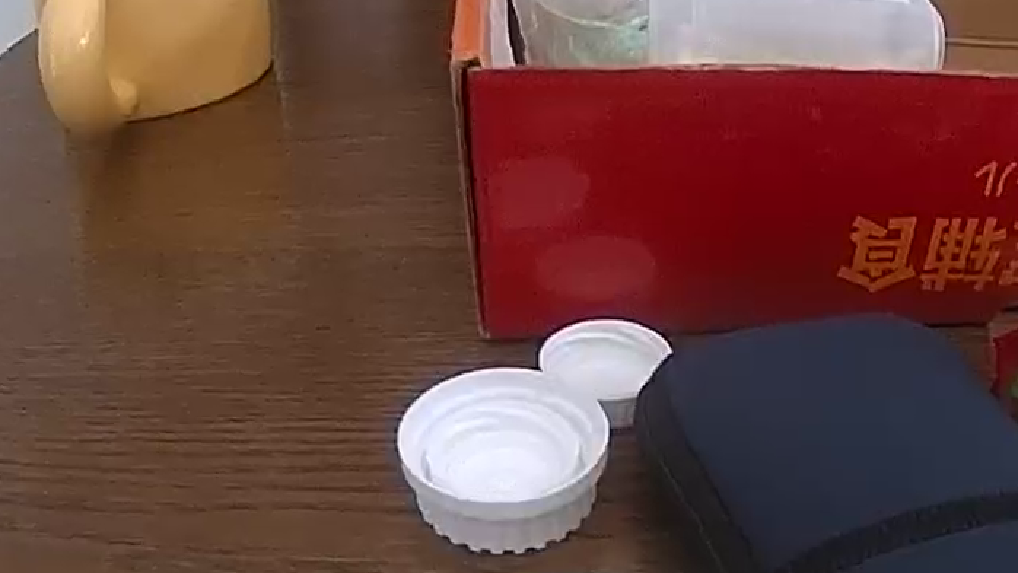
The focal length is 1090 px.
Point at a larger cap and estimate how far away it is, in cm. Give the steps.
Pixel: (503, 454)
Opposite edges: (398, 426), (596, 489)
Span in pixels = √((596 − 398)² + (489 − 426)²) = 208 px
True span ≈ 4.2 cm
Distance from the camera = focal length × true span / span in pixels = 1090 × 4.2 / 208 = 22.0 cm
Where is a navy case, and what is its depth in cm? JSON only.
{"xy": [937, 548], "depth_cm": 17.0}
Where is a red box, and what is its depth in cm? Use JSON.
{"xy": [804, 244], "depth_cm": 25.1}
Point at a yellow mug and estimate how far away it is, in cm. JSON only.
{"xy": [155, 9], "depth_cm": 36.5}
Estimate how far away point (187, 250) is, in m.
0.310
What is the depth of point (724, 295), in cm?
26.0
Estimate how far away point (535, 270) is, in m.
0.253
